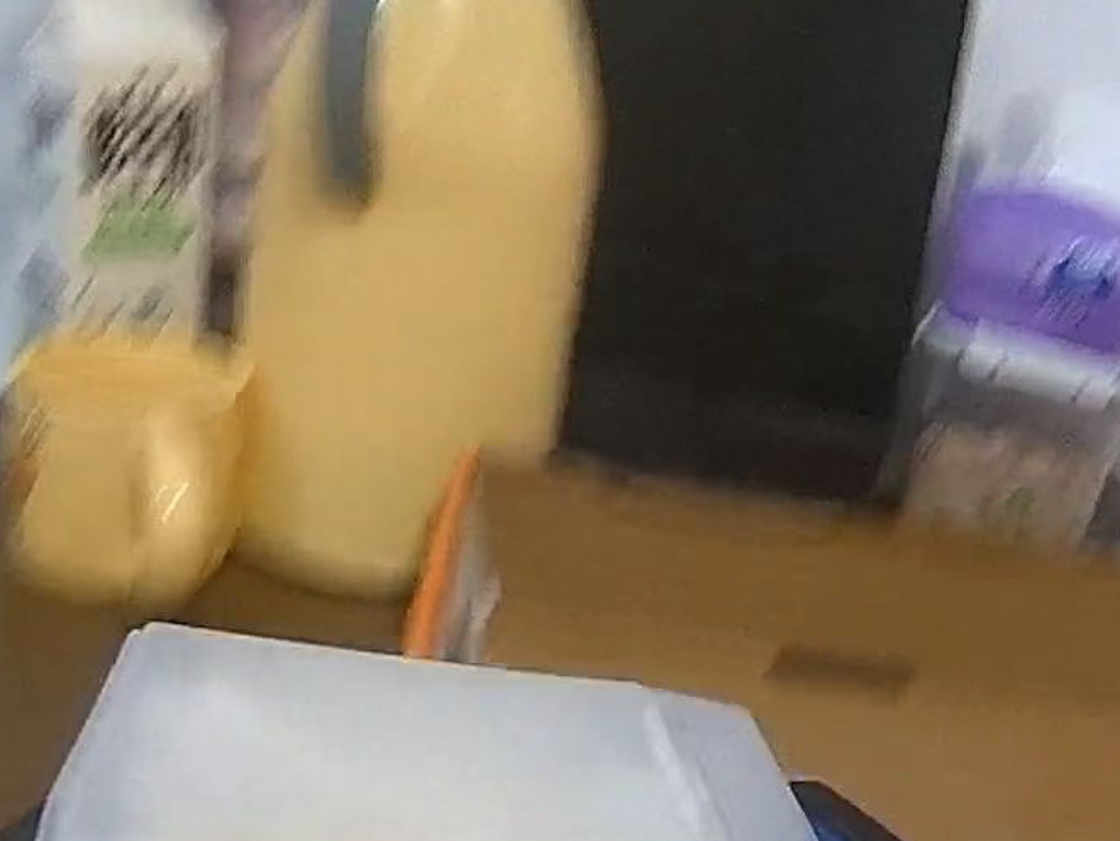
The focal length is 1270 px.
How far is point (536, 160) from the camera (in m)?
0.472
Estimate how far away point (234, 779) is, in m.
0.125
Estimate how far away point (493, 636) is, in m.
0.479
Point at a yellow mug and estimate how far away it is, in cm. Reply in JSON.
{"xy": [117, 428], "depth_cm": 44.9}
